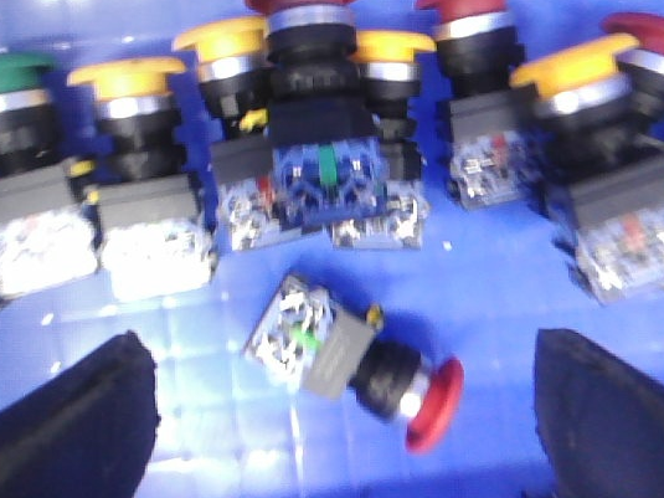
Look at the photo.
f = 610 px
Query: Find the depth of the blue crate floor at pixel [242, 461].
Result: 251 millimeters.
Query: need distance the blue crate floor at pixel [242, 461] to the spot at pixel [381, 424]
Result: 58 millimeters.
Query: Need the closer of the spot at pixel [13, 386] and the spot at pixel [632, 427] to the camera.
Result: The spot at pixel [632, 427].
Query: am i right that the spot at pixel [297, 451] is further from camera than the spot at pixel [284, 358]
Result: Yes.
Query: Camera-to-spot at pixel [658, 68] range?
Result: 203 millimeters.
Query: Tell me how much more distant the spot at pixel [381, 424] is than the spot at pixel [1, 154].
Result: 54 millimeters.
